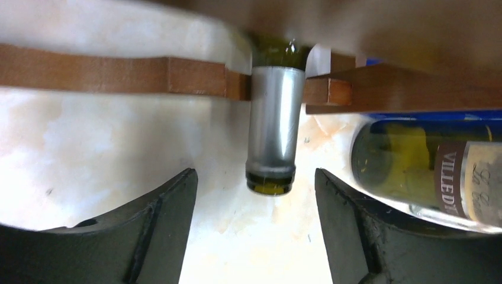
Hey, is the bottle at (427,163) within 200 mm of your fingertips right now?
yes
